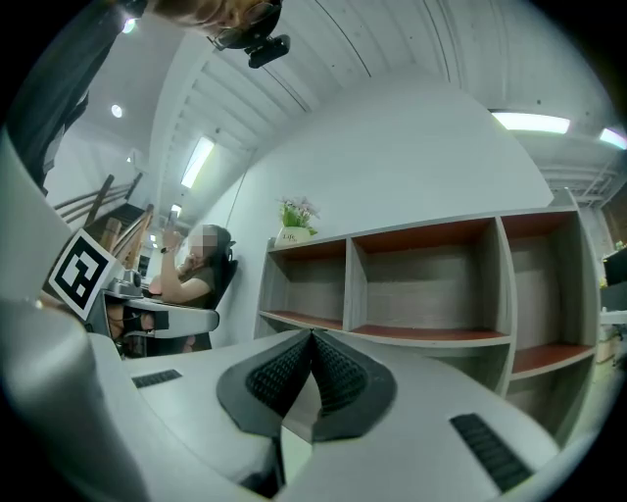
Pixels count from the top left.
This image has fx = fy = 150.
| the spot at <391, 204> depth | 43.0 centimeters |
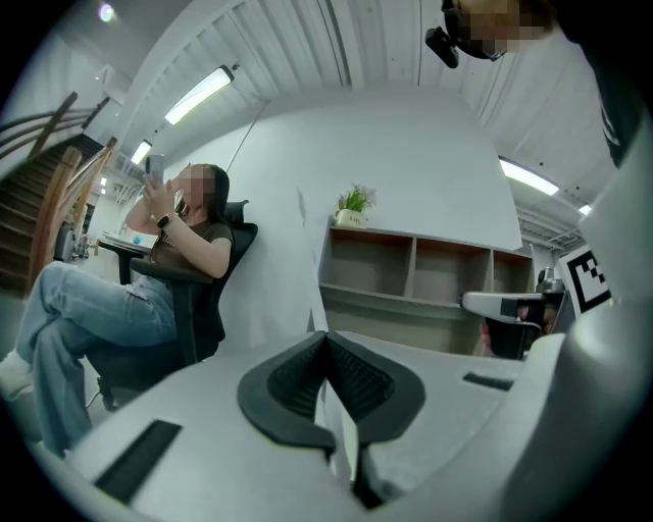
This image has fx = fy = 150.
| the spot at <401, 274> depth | 58.9 centimeters |
